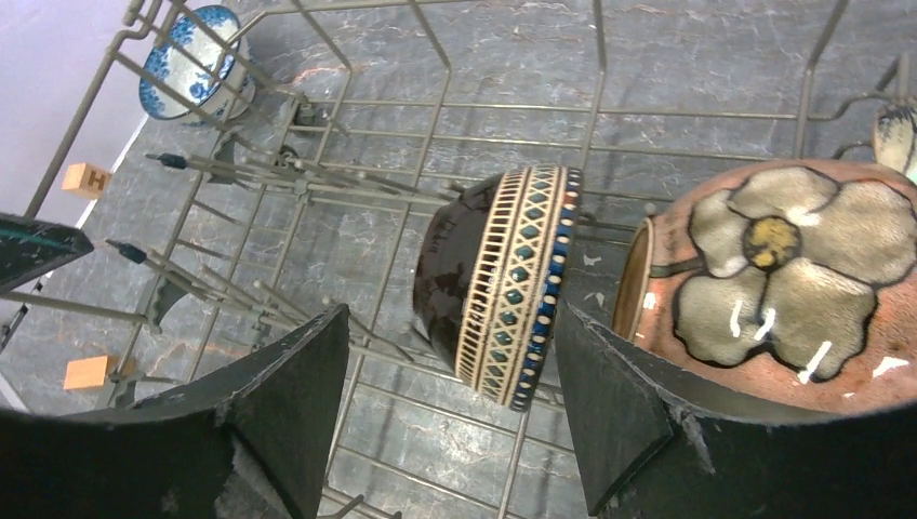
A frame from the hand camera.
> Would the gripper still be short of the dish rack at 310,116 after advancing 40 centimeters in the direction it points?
no
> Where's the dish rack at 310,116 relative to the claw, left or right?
left
